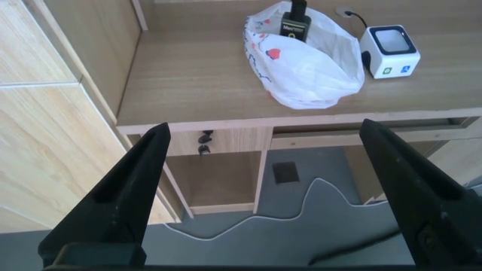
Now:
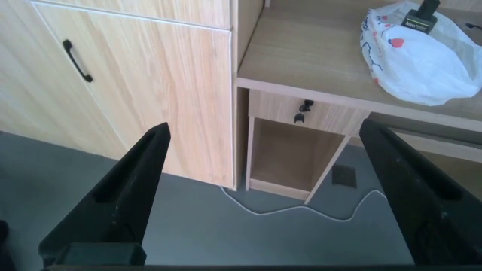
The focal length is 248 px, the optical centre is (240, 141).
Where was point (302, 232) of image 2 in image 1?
[257, 244]
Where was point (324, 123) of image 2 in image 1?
[233, 146]
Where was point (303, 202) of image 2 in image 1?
[252, 211]
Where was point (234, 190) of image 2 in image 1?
[178, 222]
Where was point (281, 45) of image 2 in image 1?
[164, 74]
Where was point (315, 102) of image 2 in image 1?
[213, 130]
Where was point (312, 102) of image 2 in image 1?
[211, 131]
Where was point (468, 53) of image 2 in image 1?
[348, 46]
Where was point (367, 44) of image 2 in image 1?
[251, 56]
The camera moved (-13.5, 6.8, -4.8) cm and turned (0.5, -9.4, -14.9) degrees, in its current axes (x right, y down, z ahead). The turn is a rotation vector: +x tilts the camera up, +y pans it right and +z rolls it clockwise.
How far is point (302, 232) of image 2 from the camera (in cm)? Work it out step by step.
In image 1: (257, 244)
Lens distortion: small
Corrected for the turn = (257, 244) rotated by (-0.5, 9.4, 14.9) degrees = (270, 254)
Parallax in x = 270 - 302 = -32 px
Pixels from centre = 270 - 240 = 30 px
Depth = (focal length * move right - pixels from centre * move ahead) / parallax = (248 * (-13.5) - 30 * (-4.8)) / (-32) = (-3348 - (-144)) / (-32) = -3204 / (-32) = 100.1 cm
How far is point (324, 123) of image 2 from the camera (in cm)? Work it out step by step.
In image 1: (233, 146)
Lens distortion: small
Corrected for the turn = (233, 146) rotated by (-0.5, 9.4, 14.9) degrees = (272, 152)
Parallax in x = 272 - 324 = -52 px
Pixels from centre = 272 - 240 = 32 px
Depth = (focal length * move right - pixels from centre * move ahead) / parallax = (248 * (-13.5) - 32 * (-4.8)) / (-52) = (-3348 - (-153.6)) / (-52) = -3194.4 / (-52) = 61.4 cm
